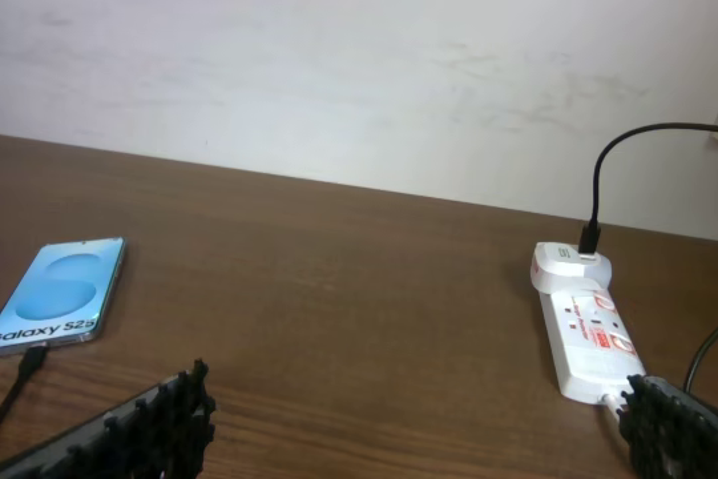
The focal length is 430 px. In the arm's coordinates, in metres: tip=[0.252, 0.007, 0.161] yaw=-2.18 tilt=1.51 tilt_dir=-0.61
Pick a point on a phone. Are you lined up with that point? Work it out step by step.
Phone: pixel (55, 308)
Where the gripper would land if lowered vertically: below the image
Offset right in the image ≈ -0.276 m
Offset up in the image ≈ 0.202 m
Image right, in the arm's axes = (cos(yaw), sin(yaw)) = (cos(-2.18), sin(-2.18)) = (-0.572, -0.820)
Image up, in the arm's axes = (-sin(yaw), cos(yaw)) = (0.820, -0.572)
Move = offset right * image right + offset up * image up = -0.276 * (-0.572, -0.820) + 0.202 * (0.820, -0.572) = (0.324, 0.111) m
Target = tip + move = (0.252, 0.007) + (0.324, 0.111) = (0.576, 0.118) m
Length of the move = sqrt(0.324^2 + 0.111^2) = 0.342 m
Lined up (within 0.02 m)? 0.342 >= 0.02, so no
